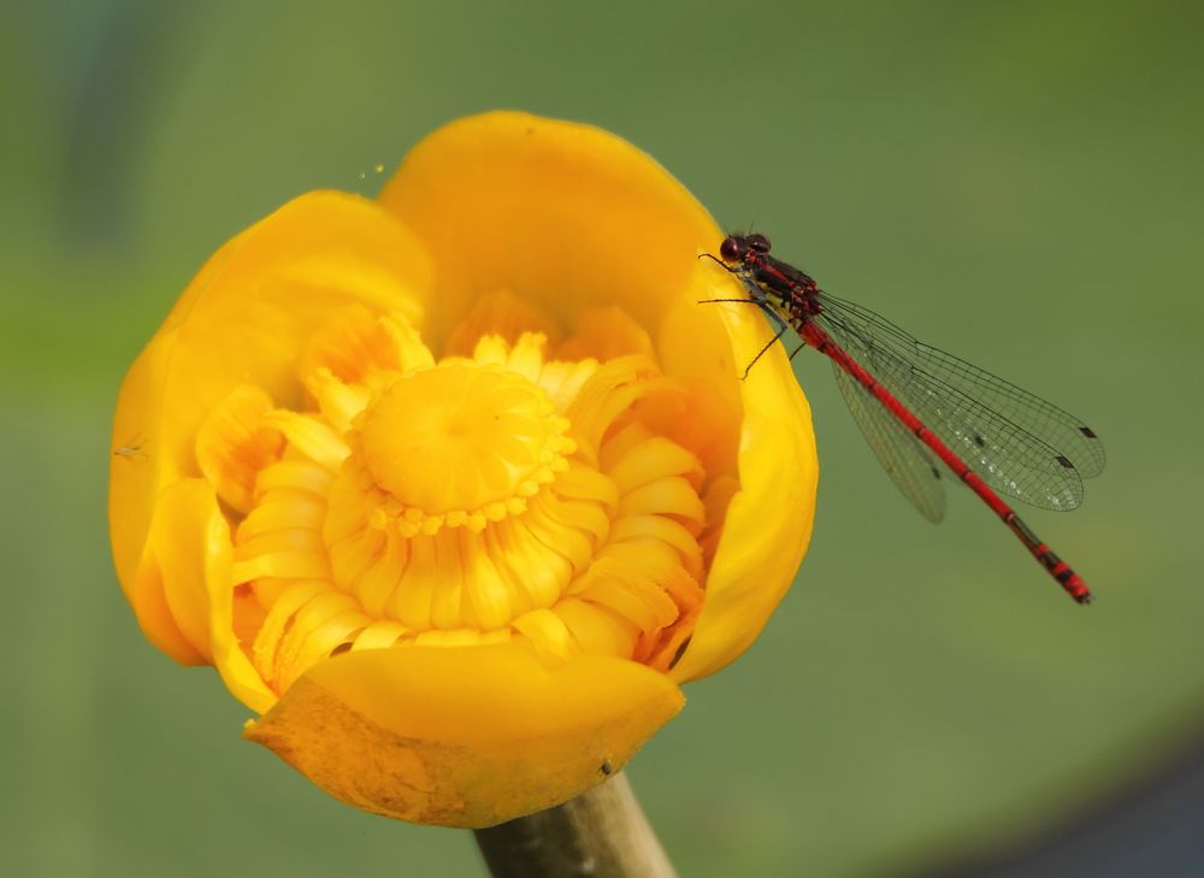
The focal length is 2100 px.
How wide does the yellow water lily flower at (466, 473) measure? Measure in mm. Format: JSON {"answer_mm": 43}
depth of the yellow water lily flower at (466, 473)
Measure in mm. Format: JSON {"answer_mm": 131}
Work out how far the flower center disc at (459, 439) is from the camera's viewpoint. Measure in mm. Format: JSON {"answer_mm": 130}
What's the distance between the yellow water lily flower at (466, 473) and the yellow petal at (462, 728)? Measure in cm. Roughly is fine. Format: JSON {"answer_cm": 2}
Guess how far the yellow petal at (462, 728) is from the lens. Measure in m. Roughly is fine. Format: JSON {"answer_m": 0.12}
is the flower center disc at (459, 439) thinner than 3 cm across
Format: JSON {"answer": true}
